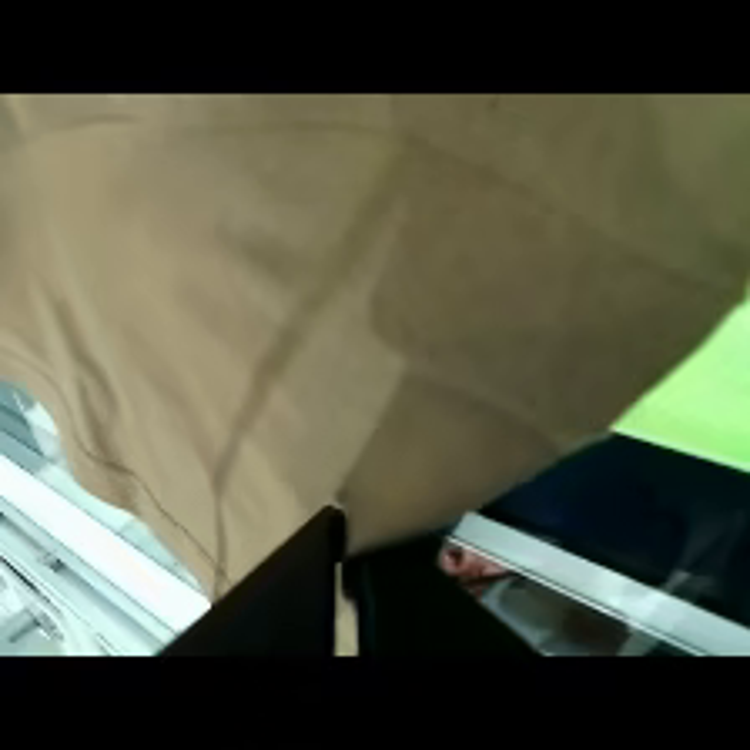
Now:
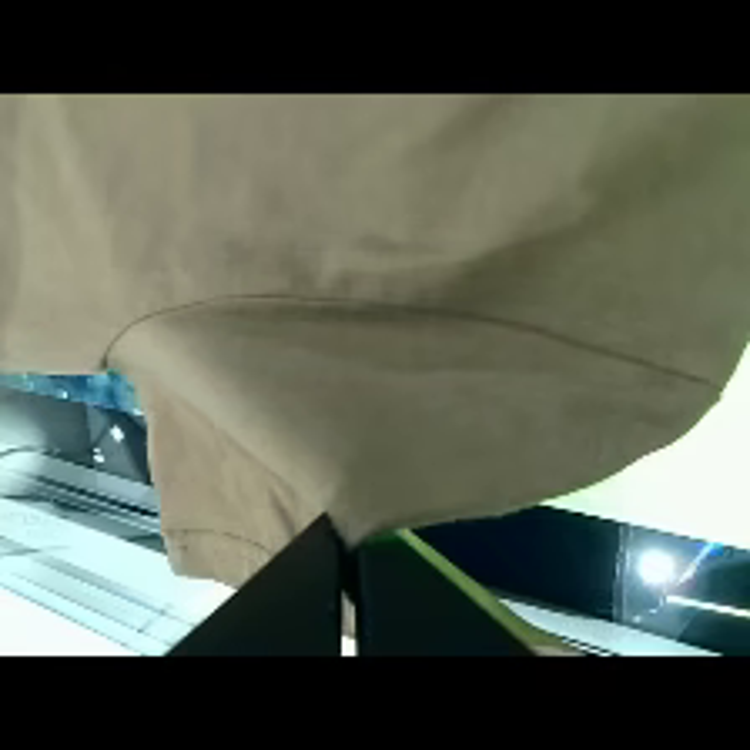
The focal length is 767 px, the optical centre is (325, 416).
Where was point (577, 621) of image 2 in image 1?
[533, 543]
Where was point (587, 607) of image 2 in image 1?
[545, 527]
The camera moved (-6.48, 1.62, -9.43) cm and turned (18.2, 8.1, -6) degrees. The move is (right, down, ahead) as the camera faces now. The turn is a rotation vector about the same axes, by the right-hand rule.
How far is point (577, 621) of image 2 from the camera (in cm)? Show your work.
Match in image 1: (533, 543)
Lens distortion: small
Corrected for the turn = (533, 543) rotated by (-18.2, -8.1, 6) degrees = (407, 827)
Shift in y = 827 - 621 = 206 px
Pixels from centre = 827 - 416 = 411 px
Depth = (focal length · move down - pixels from centre · move ahead) / shift = (767 · 1.62 - 411 · (-9.43)) / 206 = (1242.54 - (-3875.73)) / 206 = 5118.27 / 206 = 24.8 cm
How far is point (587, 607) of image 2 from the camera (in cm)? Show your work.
Match in image 1: (545, 527)
Lens distortion: small
Corrected for the turn = (545, 527) rotated by (-18.2, -8.1, 6) degrees = (421, 809)
Shift in y = 809 - 607 = 202 px
Pixels from centre = 809 - 416 = 393 px
Depth = (focal length · move down - pixels from centre · move ahead) / shift = (767 · 1.62 - 393 · (-9.43)) / 202 = (1242.54 - (-3705.99)) / 202 = 4948.53 / 202 = 24.5 cm
